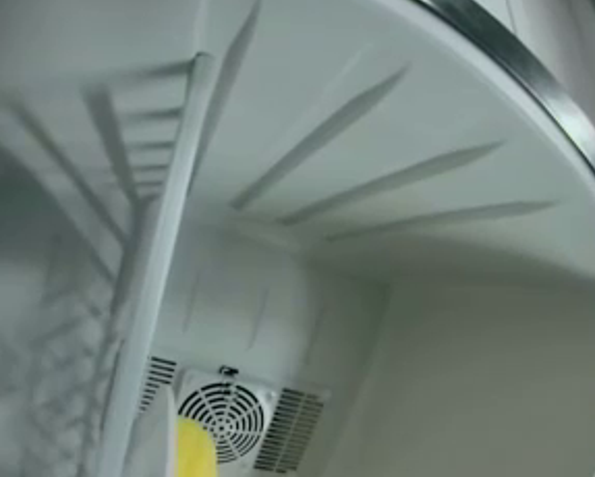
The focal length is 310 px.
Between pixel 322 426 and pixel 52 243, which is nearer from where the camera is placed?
pixel 52 243

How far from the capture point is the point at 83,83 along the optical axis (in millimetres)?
102

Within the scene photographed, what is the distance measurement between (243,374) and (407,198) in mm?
189

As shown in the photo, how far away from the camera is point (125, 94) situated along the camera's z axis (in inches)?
4.33

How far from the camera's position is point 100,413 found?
0.197 meters

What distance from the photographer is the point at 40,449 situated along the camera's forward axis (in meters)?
0.167

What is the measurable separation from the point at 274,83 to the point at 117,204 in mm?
183

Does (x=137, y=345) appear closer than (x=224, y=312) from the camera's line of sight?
Yes

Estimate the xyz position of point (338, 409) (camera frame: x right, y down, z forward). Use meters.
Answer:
(0.050, 0.160, 0.291)

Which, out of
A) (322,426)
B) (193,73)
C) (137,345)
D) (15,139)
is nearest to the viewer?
(137,345)

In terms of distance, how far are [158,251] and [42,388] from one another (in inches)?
8.96

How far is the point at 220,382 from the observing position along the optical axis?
0.241 metres

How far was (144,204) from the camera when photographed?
23.7cm

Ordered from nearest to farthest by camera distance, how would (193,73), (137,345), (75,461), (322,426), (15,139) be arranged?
(137,345) → (193,73) → (15,139) → (75,461) → (322,426)

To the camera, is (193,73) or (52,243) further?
(52,243)

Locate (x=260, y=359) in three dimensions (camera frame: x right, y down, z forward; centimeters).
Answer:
(-2.8, 10.4, 26.4)

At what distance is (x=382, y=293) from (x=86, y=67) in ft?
0.961

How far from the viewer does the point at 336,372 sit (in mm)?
293

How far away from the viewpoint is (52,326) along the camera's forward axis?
19.3cm

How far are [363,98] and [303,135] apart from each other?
0.033 m

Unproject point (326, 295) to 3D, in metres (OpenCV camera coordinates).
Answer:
(0.027, 0.050, 0.295)

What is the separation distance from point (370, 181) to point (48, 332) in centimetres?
25.0

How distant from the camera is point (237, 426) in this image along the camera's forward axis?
241mm
